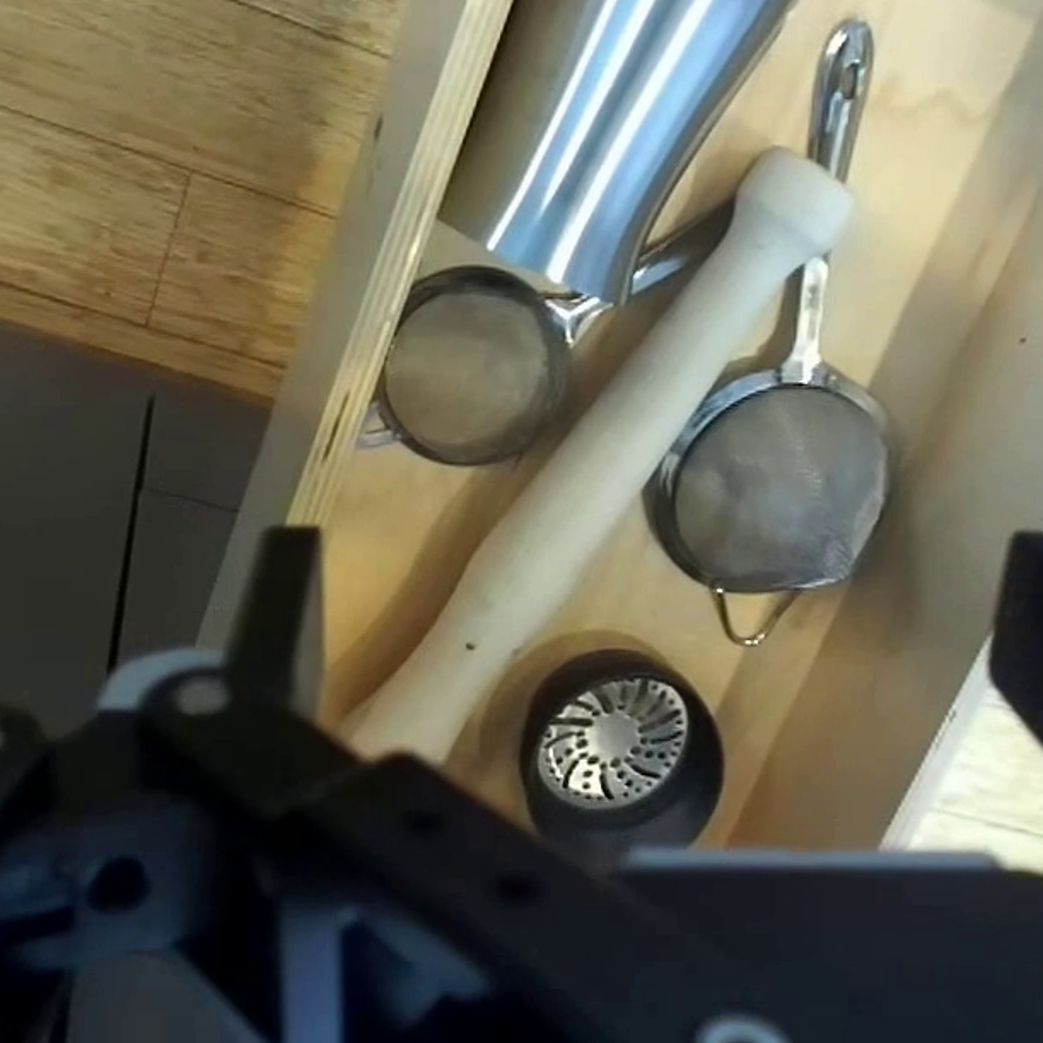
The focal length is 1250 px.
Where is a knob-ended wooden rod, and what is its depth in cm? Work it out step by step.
Position in the image: (584, 495)
Edges: (563, 439), (639, 495)
Size in the image = √((639 − 563)² + (495 − 439)²) = 94 px
Actual size ≈ 3.5 cm
Distance from the camera = focal length × actual size ÷ size in the image = 1250 × 3.5 ÷ 94 = 46.5 cm
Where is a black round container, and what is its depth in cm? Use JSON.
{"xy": [625, 753], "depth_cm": 53.0}
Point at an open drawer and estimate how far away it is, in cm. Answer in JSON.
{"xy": [393, 224], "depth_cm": 40.0}
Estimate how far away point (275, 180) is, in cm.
113.5
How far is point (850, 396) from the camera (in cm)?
48.4
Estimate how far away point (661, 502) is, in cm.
48.9
